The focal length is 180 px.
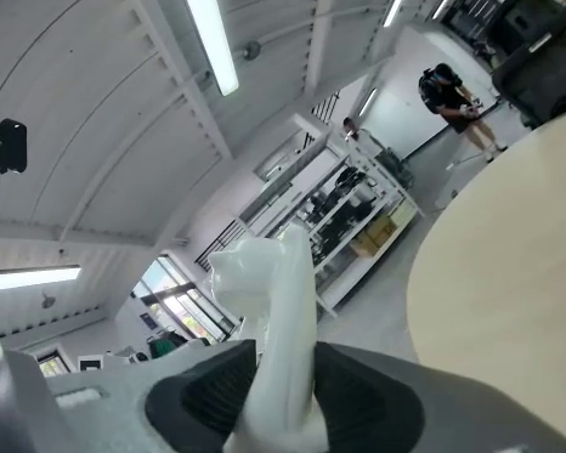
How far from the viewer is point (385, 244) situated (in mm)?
2227

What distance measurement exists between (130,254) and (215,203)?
4.488 metres

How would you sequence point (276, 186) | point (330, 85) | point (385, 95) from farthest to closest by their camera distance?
point (385, 95) → point (330, 85) → point (276, 186)

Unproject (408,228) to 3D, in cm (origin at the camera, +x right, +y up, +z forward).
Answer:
(183.4, 0.8, 240.2)

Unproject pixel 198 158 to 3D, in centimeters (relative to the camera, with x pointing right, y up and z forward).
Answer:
(-116.4, 96.7, 242.8)

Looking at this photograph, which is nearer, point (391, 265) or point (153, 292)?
point (391, 265)

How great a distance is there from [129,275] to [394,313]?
3793 millimetres

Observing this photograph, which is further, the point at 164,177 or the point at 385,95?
the point at 385,95

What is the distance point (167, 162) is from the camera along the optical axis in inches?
79.45

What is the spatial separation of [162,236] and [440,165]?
207.44 inches

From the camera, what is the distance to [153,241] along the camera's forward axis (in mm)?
2614

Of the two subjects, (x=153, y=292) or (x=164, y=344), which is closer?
(x=164, y=344)

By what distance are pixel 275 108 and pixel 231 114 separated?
0.915 metres

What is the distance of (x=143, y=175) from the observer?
184.5 cm

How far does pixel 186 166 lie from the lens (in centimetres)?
235.8

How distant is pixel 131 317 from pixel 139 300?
25.41 inches

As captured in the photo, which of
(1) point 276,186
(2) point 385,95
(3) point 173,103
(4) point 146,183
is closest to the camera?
(3) point 173,103

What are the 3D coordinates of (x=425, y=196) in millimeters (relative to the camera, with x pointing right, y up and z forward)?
(2417, 586, 2704)

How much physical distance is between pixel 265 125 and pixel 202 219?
4.890m

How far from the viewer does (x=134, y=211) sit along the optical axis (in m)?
2.049

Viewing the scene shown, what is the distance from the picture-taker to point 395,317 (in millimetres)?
1337

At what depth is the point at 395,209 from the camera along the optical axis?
230.0 cm

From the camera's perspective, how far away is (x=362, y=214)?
2446 mm
